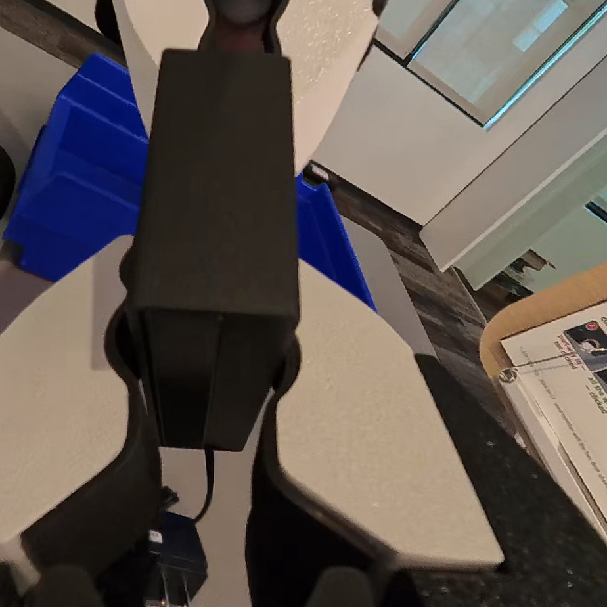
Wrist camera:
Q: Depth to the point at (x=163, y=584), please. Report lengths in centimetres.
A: 28
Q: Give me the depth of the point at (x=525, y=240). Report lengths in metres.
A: 3.69
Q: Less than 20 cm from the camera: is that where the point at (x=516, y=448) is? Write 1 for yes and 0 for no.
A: 1
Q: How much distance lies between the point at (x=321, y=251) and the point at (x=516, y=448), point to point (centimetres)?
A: 48
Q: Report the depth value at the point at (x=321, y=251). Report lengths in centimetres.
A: 55
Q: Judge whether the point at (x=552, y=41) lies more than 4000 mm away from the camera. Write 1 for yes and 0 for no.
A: 0
